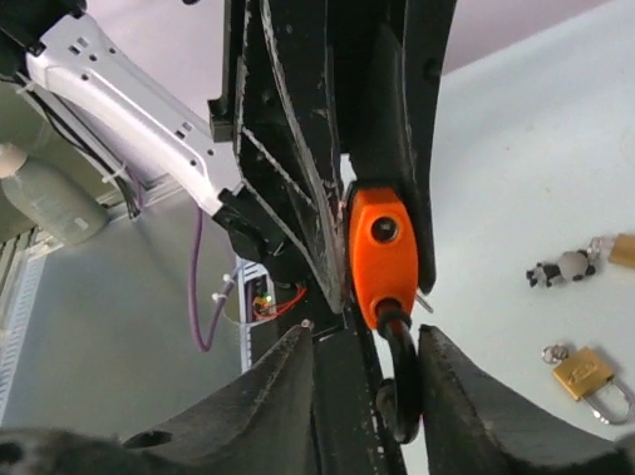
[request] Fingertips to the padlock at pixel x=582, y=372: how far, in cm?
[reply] Something like 33.1 cm.
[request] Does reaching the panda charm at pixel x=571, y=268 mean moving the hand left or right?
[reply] Hmm, right.
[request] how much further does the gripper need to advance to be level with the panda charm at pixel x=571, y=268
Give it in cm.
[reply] Close to 22.6 cm.
